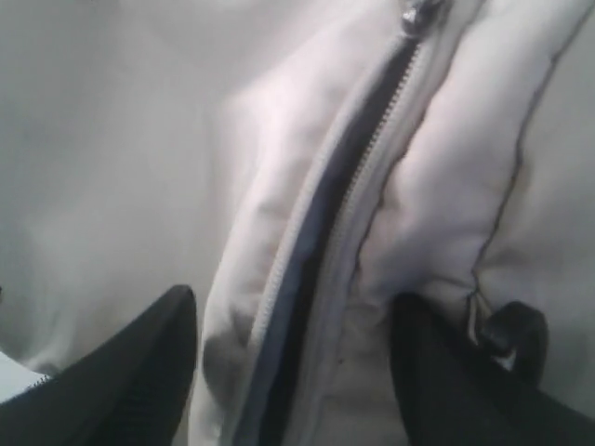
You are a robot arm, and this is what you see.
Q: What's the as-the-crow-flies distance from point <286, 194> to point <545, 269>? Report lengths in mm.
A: 62mm
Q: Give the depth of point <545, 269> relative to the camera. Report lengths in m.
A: 0.094m
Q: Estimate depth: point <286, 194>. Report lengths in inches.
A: 4.8in
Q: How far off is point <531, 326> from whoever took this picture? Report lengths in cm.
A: 8.9cm
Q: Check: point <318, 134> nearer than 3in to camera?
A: nope
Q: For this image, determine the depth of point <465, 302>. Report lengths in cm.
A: 10.2cm
